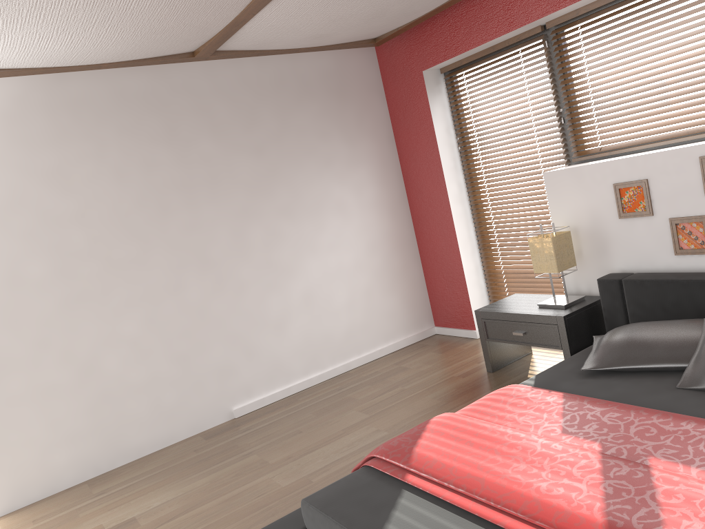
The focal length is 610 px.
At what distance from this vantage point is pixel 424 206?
4963mm

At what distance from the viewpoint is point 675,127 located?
3.34 m

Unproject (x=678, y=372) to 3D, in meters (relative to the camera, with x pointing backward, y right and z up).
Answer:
(-2.59, 1.38, -0.46)

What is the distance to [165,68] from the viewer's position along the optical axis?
13.3 feet

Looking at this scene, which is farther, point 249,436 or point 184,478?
point 249,436

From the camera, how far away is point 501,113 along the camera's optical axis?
429 cm

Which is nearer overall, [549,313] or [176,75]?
[549,313]

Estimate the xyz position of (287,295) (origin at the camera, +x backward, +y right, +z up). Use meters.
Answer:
(-4.50, -0.48, -0.23)

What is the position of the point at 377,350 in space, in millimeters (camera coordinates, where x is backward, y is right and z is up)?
(-4900, 202, -693)

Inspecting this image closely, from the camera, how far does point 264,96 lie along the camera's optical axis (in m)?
4.42

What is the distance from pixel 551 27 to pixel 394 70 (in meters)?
1.36

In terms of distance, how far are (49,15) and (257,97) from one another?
1.97 m

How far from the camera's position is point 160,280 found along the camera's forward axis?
13.1 ft

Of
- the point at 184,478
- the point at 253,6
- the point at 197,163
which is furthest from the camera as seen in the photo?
the point at 197,163

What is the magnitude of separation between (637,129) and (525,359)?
1599 millimetres

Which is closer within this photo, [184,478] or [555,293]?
[184,478]

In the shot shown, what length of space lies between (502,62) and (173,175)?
7.84 feet

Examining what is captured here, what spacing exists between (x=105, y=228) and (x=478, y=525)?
9.67 feet

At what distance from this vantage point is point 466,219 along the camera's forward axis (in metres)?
4.80

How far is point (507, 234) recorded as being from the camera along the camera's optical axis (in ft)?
15.0

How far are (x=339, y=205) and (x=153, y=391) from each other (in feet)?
6.29

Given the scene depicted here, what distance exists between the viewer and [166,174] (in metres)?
4.04

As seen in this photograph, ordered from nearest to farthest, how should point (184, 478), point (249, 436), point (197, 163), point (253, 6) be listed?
point (253, 6), point (184, 478), point (249, 436), point (197, 163)
